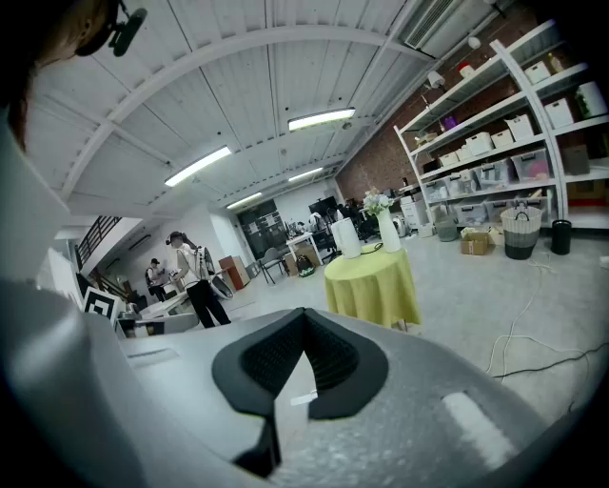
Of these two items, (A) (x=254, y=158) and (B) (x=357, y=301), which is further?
(A) (x=254, y=158)

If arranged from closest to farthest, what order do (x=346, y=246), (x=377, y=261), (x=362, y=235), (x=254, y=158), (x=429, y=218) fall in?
(x=377, y=261), (x=346, y=246), (x=429, y=218), (x=254, y=158), (x=362, y=235)

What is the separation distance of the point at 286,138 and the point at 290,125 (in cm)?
83.3

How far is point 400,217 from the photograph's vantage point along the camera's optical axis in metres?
2.603

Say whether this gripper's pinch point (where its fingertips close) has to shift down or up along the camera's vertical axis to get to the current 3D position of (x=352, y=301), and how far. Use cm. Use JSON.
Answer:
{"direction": "down", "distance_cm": 25.3}

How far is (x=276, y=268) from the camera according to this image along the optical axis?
4550 millimetres

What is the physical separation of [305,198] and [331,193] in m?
0.992

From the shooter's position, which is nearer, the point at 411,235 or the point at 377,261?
the point at 377,261

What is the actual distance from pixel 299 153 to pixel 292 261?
9.507ft

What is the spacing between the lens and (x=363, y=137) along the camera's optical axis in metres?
3.404

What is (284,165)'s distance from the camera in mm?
4006

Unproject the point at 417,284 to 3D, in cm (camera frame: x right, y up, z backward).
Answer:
(114.8, -45.7, -121.3)

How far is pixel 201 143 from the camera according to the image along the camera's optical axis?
1761 millimetres

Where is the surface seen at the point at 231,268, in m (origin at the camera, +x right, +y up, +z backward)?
(-2.044, -0.798, -3.719)

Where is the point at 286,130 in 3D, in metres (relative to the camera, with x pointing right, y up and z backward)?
(-0.354, 2.159, -2.417)

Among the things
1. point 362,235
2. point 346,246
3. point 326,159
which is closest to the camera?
point 346,246

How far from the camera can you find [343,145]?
3.912 m

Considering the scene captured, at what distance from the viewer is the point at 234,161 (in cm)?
273.9

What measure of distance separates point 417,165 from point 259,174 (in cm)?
401.2

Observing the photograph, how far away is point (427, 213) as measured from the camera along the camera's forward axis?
2.213 metres

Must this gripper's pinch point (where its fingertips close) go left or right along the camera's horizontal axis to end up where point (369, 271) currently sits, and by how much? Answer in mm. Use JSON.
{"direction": "right", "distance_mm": 309}

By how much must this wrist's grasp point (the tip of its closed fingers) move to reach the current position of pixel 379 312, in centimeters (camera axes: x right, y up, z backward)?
(36.0, -29.0, -48.8)

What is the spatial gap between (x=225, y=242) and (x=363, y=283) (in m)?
4.368

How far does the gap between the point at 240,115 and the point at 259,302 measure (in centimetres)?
309.5

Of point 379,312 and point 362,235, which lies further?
point 362,235

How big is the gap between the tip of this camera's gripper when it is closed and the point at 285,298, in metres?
2.304

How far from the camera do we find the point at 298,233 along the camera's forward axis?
402.0 cm
